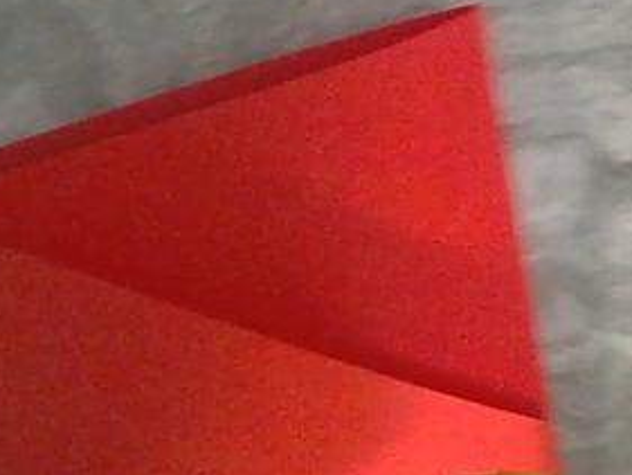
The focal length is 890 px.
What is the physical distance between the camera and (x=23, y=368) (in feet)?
0.296

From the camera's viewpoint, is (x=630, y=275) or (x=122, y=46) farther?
(x=630, y=275)

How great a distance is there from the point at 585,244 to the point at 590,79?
1.01 inches

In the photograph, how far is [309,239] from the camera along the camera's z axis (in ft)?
0.344

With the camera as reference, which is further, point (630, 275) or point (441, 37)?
point (630, 275)

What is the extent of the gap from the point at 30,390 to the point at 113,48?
3.4 cm

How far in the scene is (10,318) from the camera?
0.089 metres

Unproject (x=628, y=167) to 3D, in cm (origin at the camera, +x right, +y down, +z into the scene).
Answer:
(5.0, -1.1, 13.5)

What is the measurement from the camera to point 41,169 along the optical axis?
8.9 cm

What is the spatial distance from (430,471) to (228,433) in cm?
3.2

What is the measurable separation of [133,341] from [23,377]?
11 mm

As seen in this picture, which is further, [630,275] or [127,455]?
[630,275]

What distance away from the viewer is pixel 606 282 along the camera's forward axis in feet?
0.451

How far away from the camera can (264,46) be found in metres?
0.101

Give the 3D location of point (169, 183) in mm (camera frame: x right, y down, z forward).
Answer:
(-15, -6, 95)

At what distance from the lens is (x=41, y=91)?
0.297 feet

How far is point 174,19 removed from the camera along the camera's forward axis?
95 millimetres

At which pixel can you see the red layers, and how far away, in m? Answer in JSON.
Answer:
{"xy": [86, 325], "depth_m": 0.093}
